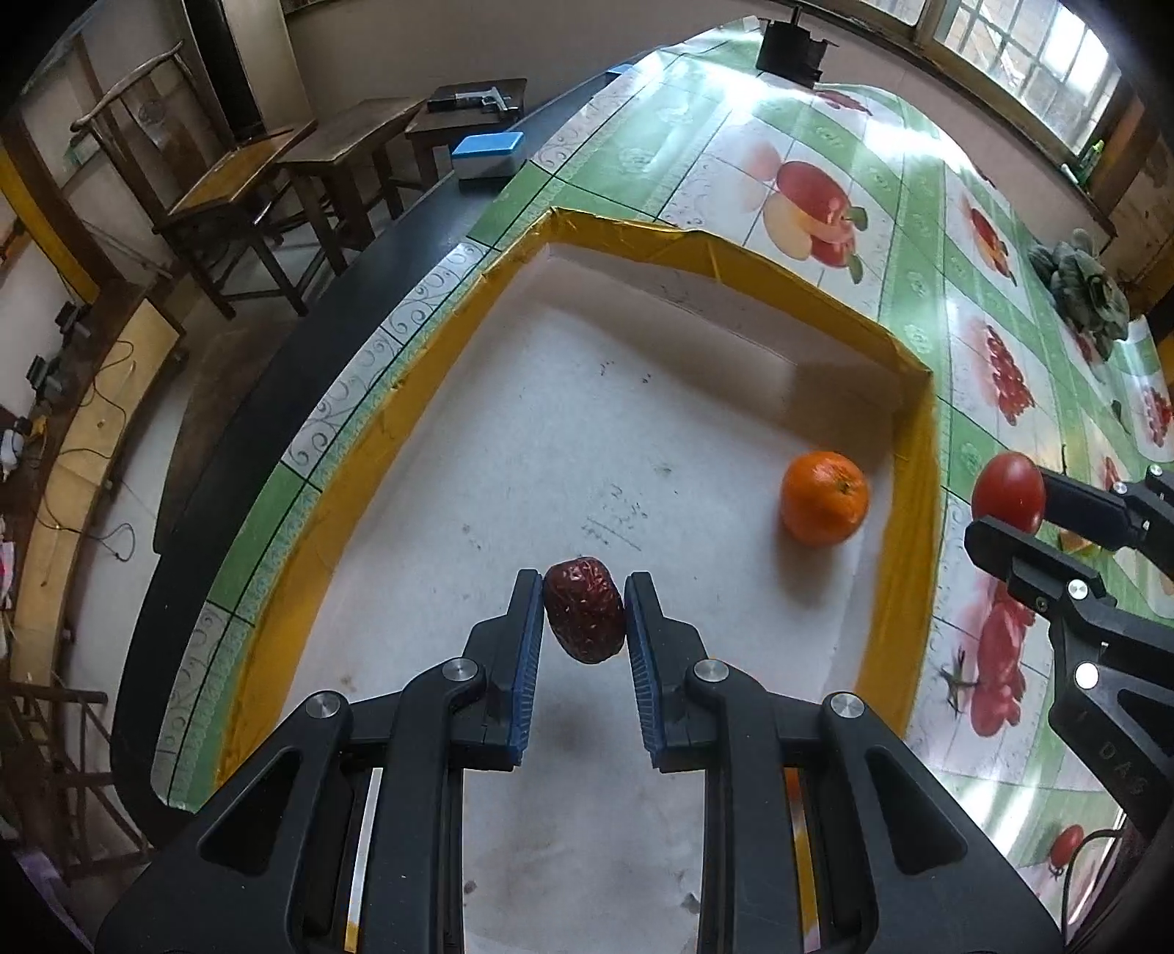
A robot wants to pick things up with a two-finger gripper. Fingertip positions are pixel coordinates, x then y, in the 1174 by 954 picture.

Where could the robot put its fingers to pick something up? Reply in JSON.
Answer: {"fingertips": [[811, 603], [812, 423]]}

